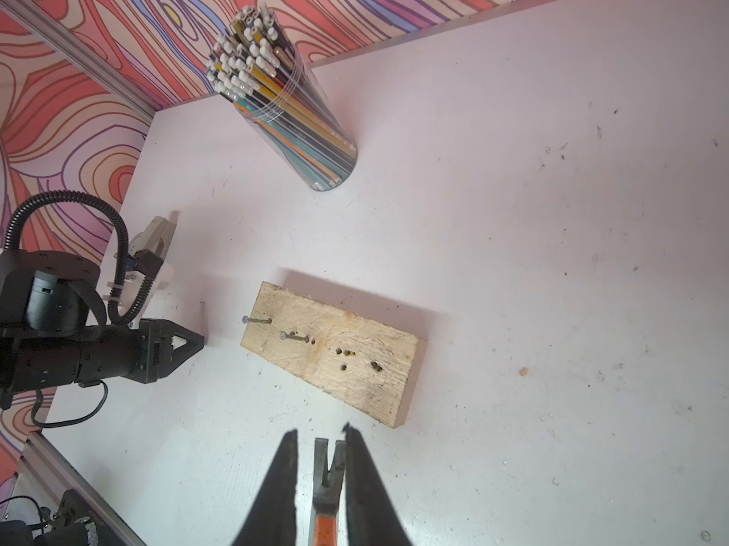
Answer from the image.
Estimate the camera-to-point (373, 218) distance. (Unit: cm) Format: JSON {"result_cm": 38.3}
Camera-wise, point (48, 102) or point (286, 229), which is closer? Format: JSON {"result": "point (286, 229)"}
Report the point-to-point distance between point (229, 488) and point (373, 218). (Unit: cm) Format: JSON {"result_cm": 35.6}
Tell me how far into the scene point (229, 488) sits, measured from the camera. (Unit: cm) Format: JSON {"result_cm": 35.5}
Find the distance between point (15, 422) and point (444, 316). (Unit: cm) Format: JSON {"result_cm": 83.9}
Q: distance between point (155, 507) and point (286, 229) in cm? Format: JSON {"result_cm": 40.4}
